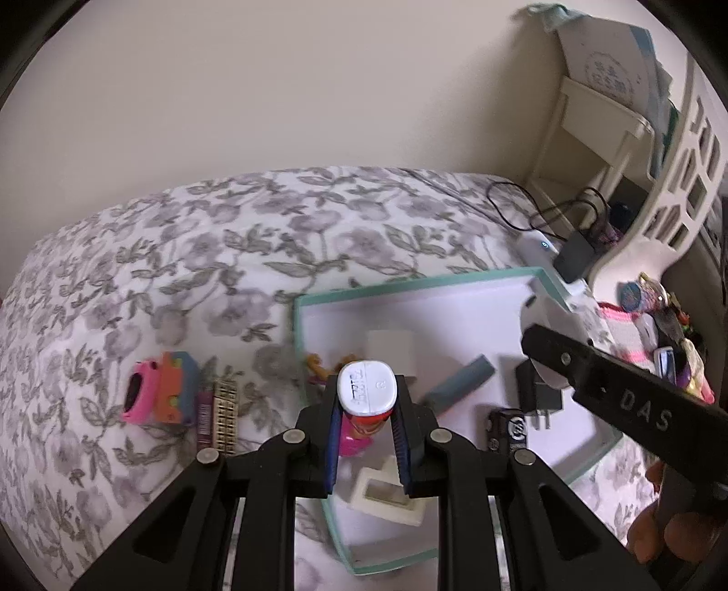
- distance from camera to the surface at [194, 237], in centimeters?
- about 32.7 cm
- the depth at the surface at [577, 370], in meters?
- about 0.086 m
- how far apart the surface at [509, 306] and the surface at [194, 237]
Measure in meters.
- about 0.415 m
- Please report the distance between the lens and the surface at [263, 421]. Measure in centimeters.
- about 21.0 cm
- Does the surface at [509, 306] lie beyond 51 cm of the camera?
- no
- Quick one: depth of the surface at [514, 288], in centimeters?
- about 30.6 cm
